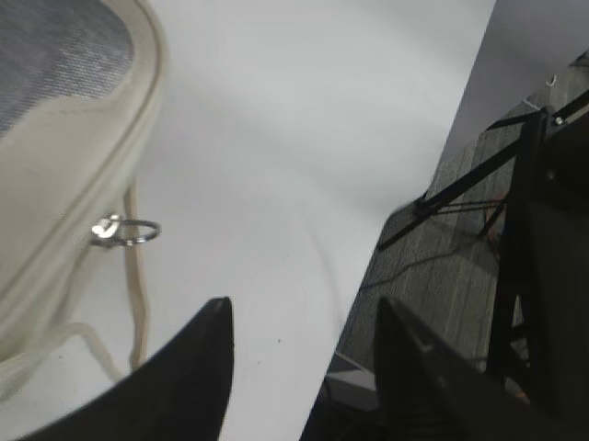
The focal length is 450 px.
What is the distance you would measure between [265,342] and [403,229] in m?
1.08

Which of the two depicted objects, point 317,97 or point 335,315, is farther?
point 317,97

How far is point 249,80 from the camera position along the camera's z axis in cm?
36.0

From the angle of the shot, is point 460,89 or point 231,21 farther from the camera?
point 460,89

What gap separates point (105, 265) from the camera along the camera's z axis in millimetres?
267

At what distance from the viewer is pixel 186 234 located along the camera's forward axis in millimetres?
292

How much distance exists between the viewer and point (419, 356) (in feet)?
0.29

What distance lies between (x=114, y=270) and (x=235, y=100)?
0.15 meters

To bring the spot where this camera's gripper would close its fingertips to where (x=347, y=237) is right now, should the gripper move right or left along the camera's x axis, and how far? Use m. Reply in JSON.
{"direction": "right", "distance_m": 0.036}

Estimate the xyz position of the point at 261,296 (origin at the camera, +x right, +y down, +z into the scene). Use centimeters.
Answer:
(-2.1, 5.9, 29.4)

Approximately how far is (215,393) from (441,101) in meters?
0.40

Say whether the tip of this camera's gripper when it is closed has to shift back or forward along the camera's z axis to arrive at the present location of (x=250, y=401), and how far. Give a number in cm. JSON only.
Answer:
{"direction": "forward", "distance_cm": 14.6}

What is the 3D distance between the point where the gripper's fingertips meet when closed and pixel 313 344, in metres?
0.18

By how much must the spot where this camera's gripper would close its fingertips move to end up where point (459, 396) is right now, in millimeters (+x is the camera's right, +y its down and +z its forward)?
(24, -4, -46)

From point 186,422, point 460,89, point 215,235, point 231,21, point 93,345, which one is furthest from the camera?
point 460,89

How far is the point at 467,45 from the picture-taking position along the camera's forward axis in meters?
0.49

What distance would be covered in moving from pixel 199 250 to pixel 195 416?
0.695 ft

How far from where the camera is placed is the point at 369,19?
44.3 cm

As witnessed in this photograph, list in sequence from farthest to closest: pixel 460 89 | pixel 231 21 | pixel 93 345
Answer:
pixel 460 89 > pixel 231 21 > pixel 93 345

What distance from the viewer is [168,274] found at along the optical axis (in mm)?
278

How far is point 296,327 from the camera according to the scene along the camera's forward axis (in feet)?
0.96

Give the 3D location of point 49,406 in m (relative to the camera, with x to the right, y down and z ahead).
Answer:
(-0.124, 0.102, 0.231)

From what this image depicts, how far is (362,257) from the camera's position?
1.091ft

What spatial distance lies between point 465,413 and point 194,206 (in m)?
0.25

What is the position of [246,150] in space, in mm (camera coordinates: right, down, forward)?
(-36, -41, 333)

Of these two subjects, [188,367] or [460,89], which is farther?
[460,89]

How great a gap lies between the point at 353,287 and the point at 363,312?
0.89 meters
